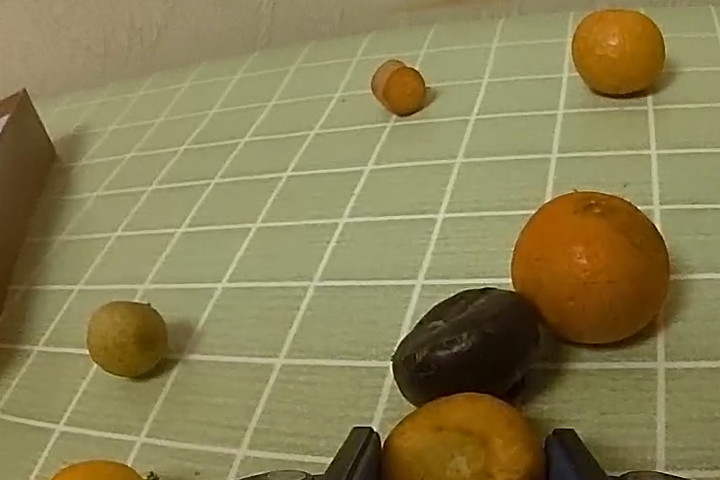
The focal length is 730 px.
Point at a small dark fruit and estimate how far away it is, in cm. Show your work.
Location: (477, 343)
Endpoints: (395, 350), (541, 340)
Size in the image = √((541 - 395)² + (350 - 340)²) = 146 px
True size ≈ 3.7 cm
Depth = focal length × true size / size in the image = 730 × 3.7 / 146 = 18.5 cm
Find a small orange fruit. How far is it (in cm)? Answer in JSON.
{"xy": [618, 46], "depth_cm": 27.9}
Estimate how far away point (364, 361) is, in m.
0.211
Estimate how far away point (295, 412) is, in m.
0.201
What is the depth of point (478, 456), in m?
0.134
